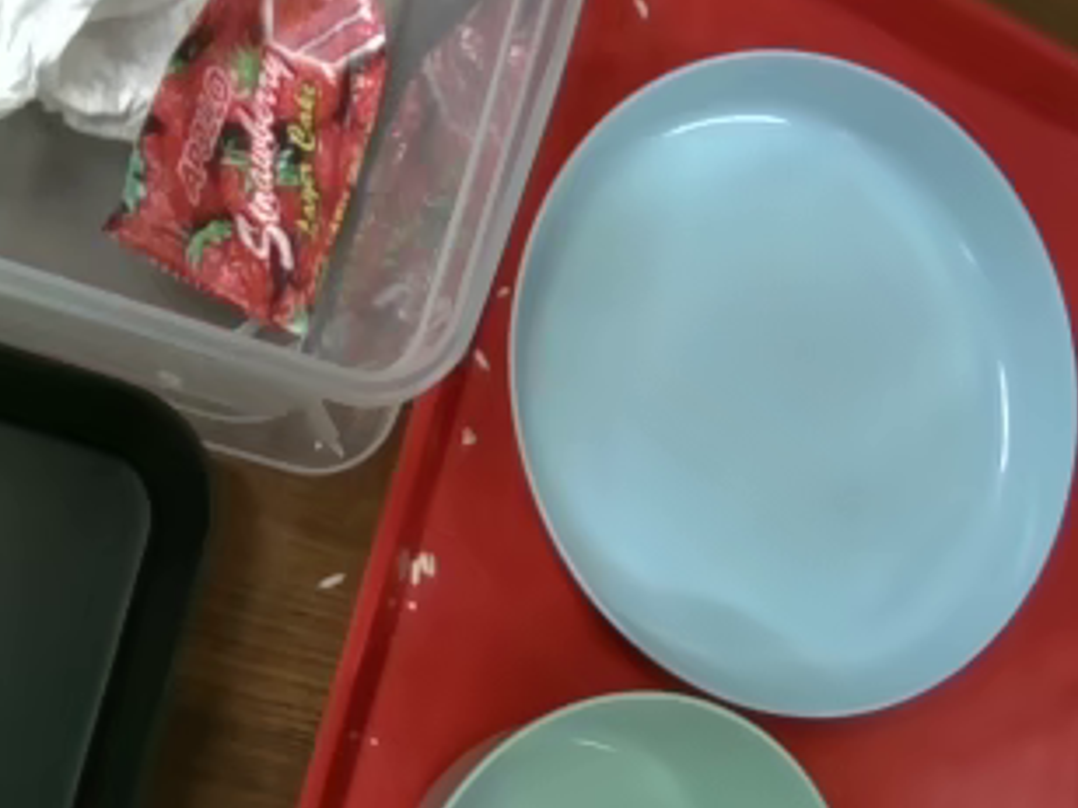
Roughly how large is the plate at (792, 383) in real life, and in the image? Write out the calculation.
True size ≈ 18.6 cm
Opposite edges: (794, 54), (794, 711)
Size in the image = 711 - 54 = 657 px
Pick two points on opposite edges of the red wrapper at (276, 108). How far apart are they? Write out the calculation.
True size ≈ 5.0 cm
Opposite edges: (170, 71), (365, 139)
Size in the image = √((365 - 170)² + (139 - 71)²) = 207 px
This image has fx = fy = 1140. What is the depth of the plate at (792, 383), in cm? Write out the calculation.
Distance = focal length × true size / size in the image = 1140 × 18.6 / 657 = 32.3 cm
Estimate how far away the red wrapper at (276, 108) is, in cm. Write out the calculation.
Distance = focal length × true size / size in the image = 1140 × 5.0 / 207 = 27.5 cm
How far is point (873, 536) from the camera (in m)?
0.338
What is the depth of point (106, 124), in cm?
26.0
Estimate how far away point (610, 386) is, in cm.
31.4
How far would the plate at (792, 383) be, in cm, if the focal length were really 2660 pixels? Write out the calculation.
Distance = focal length × true size / size in the image = 2660 × 18.6 / 657 = 75.3 cm
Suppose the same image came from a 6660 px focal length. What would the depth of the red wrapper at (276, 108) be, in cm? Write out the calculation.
Distance = focal length × true size / size in the image = 6660 × 5.0 / 207 = 160.9 cm
